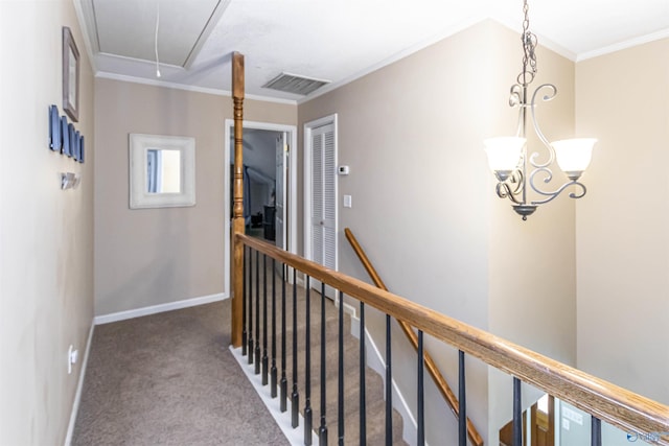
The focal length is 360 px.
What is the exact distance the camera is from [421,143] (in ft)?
9.12

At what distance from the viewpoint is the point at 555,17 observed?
7.75 feet

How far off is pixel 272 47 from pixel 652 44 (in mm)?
2771

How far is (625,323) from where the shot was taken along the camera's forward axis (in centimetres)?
280

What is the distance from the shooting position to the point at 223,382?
2.31 meters

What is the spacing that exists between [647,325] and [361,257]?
2.21m

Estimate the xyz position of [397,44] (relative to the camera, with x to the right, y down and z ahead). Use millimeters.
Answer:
(478, -1352, 2748)

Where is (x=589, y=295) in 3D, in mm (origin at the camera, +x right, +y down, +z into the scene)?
(2104, 596, 3004)

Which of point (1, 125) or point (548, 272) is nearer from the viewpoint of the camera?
point (1, 125)

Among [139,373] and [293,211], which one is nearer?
[139,373]

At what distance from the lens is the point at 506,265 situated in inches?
96.9

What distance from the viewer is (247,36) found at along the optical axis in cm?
257

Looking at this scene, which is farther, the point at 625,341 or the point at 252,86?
the point at 252,86

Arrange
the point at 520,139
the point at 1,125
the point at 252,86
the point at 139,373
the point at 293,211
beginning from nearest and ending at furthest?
the point at 1,125 < the point at 520,139 < the point at 139,373 < the point at 252,86 < the point at 293,211

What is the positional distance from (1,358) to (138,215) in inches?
117

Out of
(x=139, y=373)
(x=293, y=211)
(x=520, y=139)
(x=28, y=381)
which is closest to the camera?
(x=28, y=381)

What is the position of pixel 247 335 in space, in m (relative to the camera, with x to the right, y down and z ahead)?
(-0.65, 0.84, 2.69)

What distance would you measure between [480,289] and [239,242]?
1.69 meters

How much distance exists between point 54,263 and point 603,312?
3650 mm

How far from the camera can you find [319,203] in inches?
163

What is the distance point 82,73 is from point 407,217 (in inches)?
98.3

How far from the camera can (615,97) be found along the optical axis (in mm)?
2803

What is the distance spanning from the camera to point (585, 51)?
2906 mm
